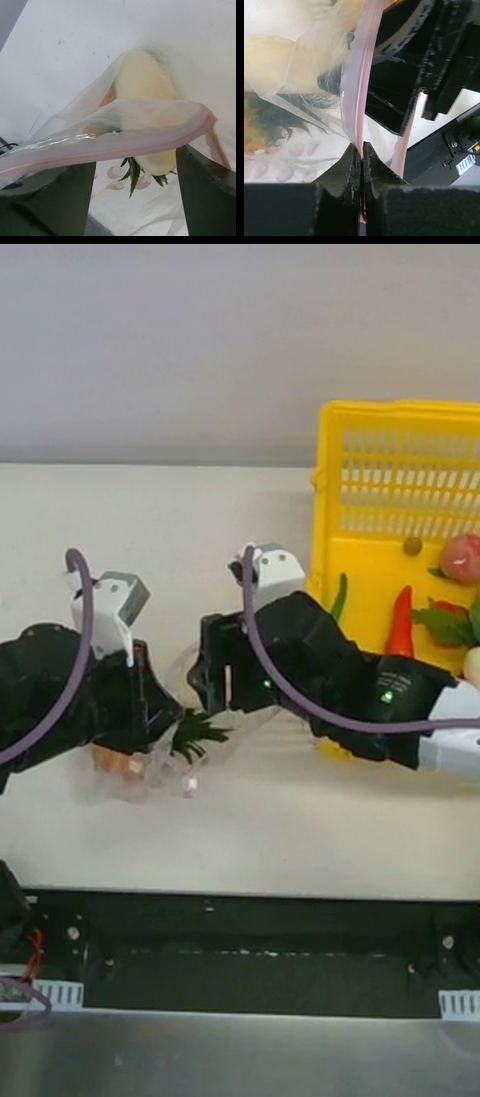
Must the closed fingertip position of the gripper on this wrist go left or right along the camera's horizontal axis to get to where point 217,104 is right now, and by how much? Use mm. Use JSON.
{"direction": "right", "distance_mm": 147}

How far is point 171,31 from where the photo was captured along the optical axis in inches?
14.89

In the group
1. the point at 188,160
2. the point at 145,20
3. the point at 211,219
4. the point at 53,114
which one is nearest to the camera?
the point at 211,219

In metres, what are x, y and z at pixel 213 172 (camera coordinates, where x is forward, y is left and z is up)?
(0.084, -0.040, -0.023)

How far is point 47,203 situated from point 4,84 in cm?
54.2

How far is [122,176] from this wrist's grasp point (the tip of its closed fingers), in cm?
23.9

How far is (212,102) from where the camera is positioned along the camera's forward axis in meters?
0.329

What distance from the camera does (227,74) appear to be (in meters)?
0.326

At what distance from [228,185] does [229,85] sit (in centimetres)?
29.9

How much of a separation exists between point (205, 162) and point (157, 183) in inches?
10.47

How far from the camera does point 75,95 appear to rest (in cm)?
44.4

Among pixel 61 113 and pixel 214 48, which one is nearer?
pixel 214 48

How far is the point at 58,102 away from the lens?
46.0cm

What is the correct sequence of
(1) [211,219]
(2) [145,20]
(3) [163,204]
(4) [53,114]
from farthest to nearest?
1. (4) [53,114]
2. (2) [145,20]
3. (3) [163,204]
4. (1) [211,219]

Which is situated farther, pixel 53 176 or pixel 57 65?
pixel 57 65

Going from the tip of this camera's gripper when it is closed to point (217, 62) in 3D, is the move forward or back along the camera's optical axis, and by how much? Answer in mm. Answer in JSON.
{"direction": "forward", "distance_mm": 187}

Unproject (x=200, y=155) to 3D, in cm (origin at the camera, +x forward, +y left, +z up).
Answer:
(10.9, -4.4, -2.0)

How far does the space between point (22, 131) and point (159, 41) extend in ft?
1.149

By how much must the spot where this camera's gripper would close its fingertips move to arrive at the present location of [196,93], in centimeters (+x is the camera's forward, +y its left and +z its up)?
(19.3, -11.7, 6.0)

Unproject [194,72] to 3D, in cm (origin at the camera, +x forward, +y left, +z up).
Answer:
(34.9, -13.0, 7.8)

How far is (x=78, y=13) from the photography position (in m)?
0.478

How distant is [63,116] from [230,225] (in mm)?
417

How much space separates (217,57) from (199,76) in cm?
4.2

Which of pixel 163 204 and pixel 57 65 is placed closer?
pixel 163 204

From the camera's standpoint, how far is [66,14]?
1.617 ft

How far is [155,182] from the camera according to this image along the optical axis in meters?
0.348

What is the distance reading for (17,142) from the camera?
1.614ft
